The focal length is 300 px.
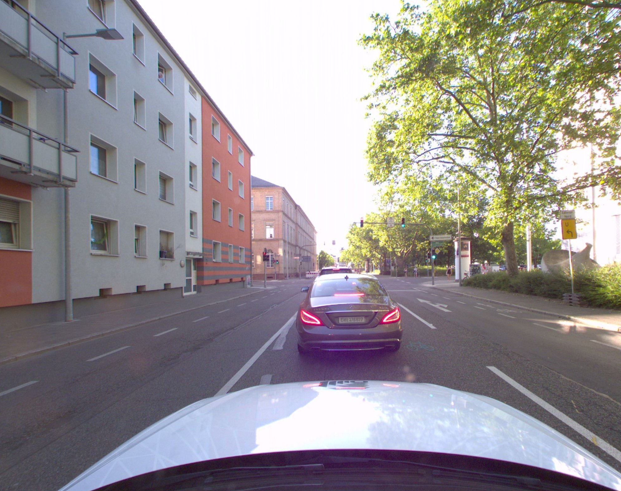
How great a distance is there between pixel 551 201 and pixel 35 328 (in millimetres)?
22385

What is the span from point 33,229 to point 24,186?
1135mm

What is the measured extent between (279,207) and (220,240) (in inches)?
972

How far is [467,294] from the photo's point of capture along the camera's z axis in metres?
15.8

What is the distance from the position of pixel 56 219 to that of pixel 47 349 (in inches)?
185

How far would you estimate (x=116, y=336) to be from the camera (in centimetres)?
809

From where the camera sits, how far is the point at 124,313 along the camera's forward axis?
37.3ft

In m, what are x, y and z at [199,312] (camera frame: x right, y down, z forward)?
(-4.26, 2.60, 12.07)

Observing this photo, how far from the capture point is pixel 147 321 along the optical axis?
997 cm

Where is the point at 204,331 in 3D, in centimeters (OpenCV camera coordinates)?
(-275, 225, 807)

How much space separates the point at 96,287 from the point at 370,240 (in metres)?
57.9

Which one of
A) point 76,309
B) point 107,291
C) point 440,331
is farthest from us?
point 107,291

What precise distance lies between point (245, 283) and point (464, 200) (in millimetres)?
18741

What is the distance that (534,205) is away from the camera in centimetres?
1945

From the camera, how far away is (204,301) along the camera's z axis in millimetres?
15734

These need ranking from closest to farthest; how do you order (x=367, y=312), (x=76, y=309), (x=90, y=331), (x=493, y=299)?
(x=367, y=312), (x=90, y=331), (x=76, y=309), (x=493, y=299)

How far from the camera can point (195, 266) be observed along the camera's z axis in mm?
19023

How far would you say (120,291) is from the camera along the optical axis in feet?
39.8

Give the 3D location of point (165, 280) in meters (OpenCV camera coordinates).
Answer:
(-6.83, 1.69, 15.01)

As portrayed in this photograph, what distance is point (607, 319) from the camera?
7268 mm

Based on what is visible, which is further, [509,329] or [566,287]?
[566,287]

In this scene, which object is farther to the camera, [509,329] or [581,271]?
[581,271]

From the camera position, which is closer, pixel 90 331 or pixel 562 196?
pixel 90 331
